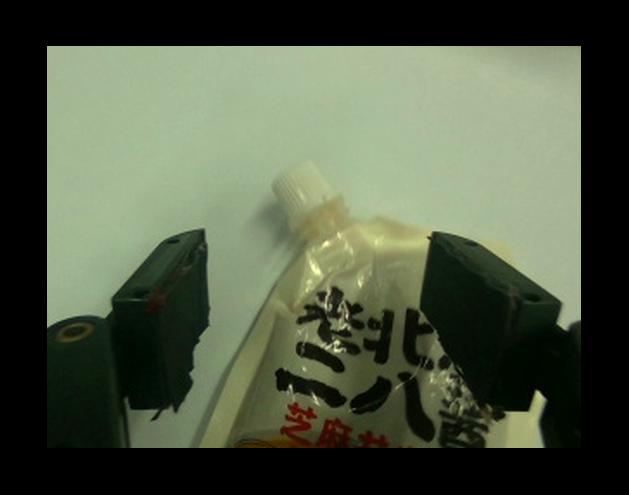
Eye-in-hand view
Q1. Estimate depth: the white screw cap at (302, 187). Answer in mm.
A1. ~126 mm.

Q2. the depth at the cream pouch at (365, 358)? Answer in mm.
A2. ~107 mm.

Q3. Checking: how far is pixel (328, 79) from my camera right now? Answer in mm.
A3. ~177 mm.

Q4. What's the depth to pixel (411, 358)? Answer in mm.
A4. ~107 mm.

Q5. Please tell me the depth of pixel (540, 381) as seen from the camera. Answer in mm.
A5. ~73 mm.

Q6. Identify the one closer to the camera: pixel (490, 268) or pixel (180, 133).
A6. Pixel (490, 268).

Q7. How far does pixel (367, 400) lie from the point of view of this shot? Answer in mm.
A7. ~101 mm.

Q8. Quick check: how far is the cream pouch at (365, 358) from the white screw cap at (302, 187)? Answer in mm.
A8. ~58 mm.

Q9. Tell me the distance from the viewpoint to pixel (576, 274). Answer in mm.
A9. ~143 mm.

